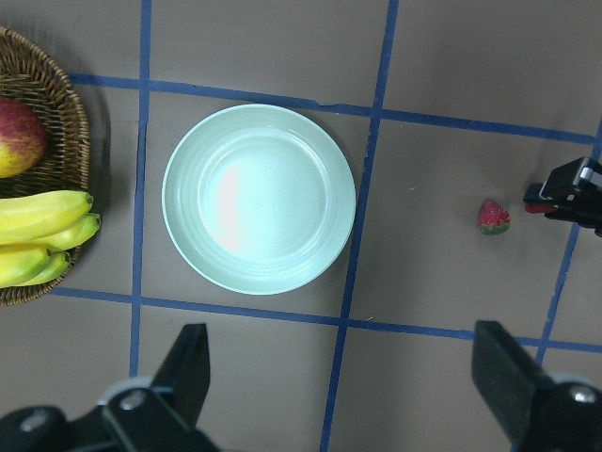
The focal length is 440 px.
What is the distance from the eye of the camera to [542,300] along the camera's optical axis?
0.505m

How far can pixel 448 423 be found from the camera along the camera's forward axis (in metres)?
0.544

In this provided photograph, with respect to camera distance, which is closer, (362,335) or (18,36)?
(18,36)

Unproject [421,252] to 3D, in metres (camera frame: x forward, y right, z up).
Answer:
(0.488, 0.126, -0.031)

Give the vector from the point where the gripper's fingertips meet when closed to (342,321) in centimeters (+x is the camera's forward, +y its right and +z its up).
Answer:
(34.8, 2.8, -7.3)

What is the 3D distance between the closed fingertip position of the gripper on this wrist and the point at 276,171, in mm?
316

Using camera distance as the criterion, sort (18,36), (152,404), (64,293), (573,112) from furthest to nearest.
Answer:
(64,293) → (573,112) → (18,36) → (152,404)

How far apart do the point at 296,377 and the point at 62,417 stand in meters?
0.452

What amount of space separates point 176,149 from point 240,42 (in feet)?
0.400

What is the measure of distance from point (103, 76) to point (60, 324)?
0.924 ft

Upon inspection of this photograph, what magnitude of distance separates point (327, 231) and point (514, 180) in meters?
0.206

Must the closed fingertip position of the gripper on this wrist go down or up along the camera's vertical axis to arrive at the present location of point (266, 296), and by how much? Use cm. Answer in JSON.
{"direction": "down", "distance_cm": 4.2}

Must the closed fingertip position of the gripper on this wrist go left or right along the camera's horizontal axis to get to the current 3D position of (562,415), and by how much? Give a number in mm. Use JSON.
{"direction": "right", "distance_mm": 42}

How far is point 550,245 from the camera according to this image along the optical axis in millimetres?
489

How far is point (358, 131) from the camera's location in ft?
1.491

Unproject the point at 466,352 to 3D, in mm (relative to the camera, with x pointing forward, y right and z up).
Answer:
(520, 186, -151)

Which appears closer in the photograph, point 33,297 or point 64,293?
point 33,297

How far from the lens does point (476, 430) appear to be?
21.54 inches

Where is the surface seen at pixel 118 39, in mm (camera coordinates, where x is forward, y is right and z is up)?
(430, -185, 182)

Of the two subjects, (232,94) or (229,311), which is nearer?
(232,94)

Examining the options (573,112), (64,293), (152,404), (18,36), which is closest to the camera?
(152,404)

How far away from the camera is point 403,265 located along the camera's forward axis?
1.613 feet

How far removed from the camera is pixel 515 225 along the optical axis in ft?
1.582

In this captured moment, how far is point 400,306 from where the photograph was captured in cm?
50.4

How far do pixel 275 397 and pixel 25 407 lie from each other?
0.992ft

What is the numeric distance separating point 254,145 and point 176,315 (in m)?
0.215

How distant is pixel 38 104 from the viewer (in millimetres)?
440
